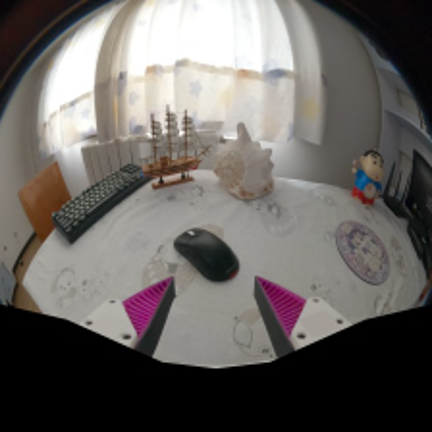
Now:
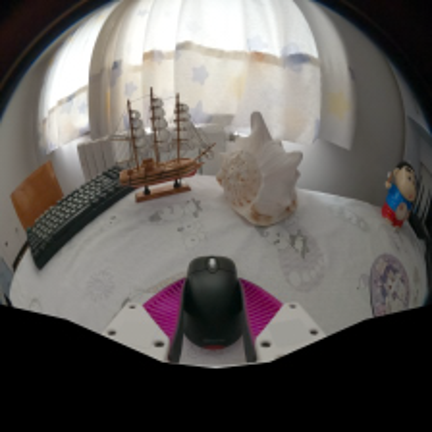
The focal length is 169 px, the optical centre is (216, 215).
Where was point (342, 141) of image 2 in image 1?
[313, 138]
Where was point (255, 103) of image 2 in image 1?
[240, 112]
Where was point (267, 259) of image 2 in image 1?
[252, 218]
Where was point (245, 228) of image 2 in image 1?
[236, 201]
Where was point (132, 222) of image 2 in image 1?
[154, 202]
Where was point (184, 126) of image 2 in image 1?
[189, 133]
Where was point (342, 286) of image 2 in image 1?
[309, 236]
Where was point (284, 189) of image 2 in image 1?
[261, 174]
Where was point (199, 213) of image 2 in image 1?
[203, 193]
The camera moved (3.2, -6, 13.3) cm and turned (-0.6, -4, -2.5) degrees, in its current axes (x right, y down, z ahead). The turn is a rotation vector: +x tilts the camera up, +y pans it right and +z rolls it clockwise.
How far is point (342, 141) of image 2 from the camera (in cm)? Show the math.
Match in image 1: (313, 138)
Lens distortion: too large to triangulate
Depth by eye ≈ 43.6 cm
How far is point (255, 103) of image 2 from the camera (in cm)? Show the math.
Match in image 1: (240, 112)
Lens distortion: too large to triangulate
Depth by eye ≈ 44.0 cm
